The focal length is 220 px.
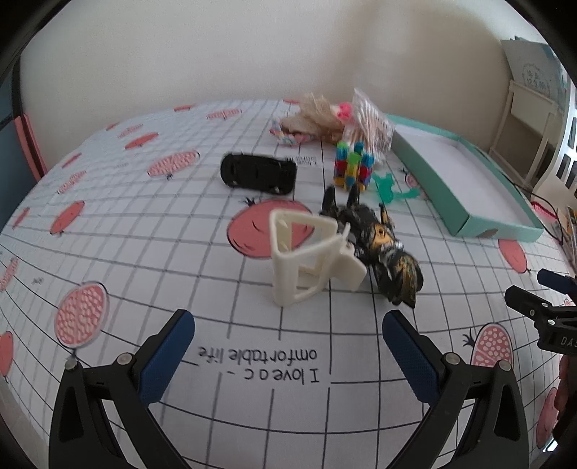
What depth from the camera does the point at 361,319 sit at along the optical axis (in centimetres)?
12.5

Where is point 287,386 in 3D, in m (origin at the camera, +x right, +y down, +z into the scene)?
(0.000, 0.072, 0.100)

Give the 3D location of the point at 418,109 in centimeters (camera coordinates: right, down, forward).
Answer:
(37.4, -39.9, 46.3)

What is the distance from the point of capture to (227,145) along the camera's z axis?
10.68 inches

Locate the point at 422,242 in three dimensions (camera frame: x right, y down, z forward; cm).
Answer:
(12.0, -0.5, 17.3)

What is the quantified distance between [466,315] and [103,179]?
457 millimetres

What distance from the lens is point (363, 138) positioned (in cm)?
22.1

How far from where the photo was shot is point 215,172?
0.23 metres

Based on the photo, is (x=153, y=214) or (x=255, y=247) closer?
(x=255, y=247)

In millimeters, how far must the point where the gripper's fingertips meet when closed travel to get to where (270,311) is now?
11

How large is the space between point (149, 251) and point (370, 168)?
0.668 feet

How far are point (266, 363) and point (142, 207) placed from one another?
0.19 meters

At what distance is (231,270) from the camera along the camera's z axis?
146mm

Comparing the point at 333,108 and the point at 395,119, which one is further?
the point at 395,119

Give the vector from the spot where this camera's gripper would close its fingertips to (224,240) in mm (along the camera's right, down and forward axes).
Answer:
(-48, -41, 32)

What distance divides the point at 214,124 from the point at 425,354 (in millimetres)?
417

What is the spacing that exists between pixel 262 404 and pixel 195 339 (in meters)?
0.05

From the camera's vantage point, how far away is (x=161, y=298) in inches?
5.03

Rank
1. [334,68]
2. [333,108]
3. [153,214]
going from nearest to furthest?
[153,214] < [333,108] < [334,68]

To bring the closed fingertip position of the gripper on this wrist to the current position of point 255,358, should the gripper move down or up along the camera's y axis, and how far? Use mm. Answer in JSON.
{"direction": "down", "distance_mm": 25}

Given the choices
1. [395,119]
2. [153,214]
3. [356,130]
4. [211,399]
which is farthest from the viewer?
[395,119]

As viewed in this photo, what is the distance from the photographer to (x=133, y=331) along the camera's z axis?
0.364 ft

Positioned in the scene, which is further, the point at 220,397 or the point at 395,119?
the point at 395,119

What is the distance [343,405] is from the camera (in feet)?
0.30

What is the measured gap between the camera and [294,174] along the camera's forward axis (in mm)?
186

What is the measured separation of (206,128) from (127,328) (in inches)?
13.18

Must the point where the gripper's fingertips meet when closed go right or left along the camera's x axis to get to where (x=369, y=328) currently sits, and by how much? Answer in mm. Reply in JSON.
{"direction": "right", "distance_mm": 50}
